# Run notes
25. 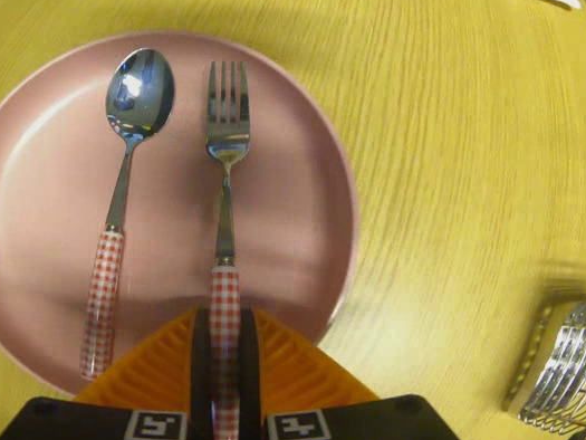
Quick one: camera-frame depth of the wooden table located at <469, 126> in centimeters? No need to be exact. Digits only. 20
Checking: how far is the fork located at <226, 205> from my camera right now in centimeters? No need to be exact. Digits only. 16
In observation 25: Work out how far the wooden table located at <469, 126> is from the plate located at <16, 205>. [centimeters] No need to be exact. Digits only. 27
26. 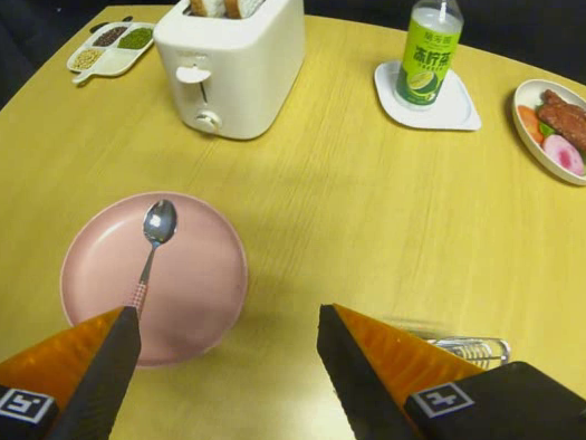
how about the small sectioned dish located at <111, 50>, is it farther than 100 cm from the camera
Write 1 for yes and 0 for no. 0
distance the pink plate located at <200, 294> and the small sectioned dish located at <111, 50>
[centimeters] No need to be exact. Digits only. 52
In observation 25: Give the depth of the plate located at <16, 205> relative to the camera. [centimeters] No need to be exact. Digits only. 15
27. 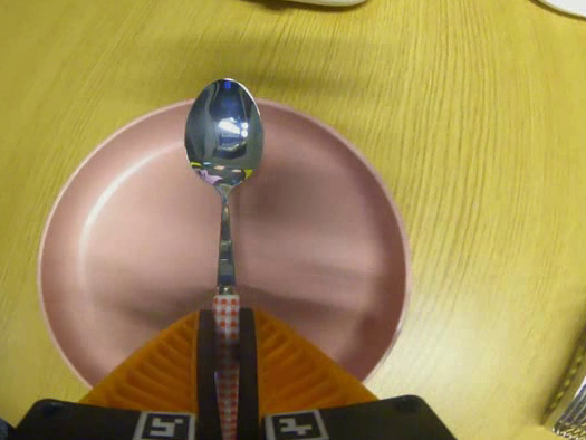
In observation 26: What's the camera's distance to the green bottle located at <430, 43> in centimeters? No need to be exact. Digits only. 35
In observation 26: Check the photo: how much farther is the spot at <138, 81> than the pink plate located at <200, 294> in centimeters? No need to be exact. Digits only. 16
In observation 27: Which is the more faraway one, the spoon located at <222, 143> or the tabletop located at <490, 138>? tabletop
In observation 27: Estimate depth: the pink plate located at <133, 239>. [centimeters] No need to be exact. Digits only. 20
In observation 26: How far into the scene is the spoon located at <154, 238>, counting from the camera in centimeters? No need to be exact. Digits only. 37
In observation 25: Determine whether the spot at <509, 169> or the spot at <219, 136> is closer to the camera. spot at <219, 136>
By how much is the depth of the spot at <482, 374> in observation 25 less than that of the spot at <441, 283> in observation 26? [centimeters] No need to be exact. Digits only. 17
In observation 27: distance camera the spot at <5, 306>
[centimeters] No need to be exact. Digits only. 20
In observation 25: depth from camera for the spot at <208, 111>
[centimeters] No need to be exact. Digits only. 17
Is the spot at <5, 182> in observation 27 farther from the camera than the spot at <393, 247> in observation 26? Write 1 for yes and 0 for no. 0
